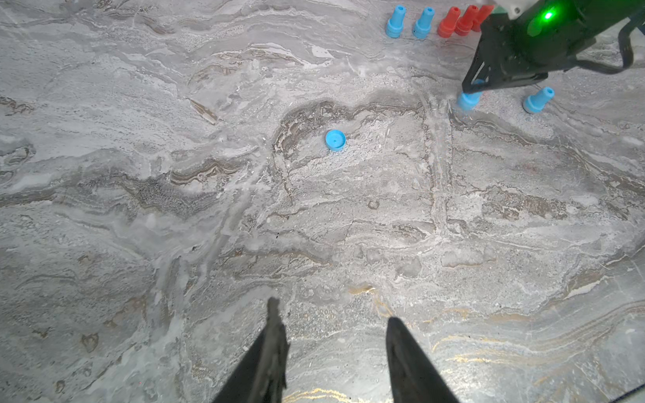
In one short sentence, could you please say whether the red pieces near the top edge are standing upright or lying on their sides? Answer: The red pieces are standing upright.
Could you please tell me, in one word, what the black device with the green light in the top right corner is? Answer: Gripper
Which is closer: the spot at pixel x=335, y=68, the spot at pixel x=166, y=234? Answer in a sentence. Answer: The spot at pixel x=335, y=68 and the spot at pixel x=166, y=234 differ in depth, and the closer of them is the spot at pixel x=166, y=234.
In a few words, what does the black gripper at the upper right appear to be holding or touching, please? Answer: A small blue plastic piece
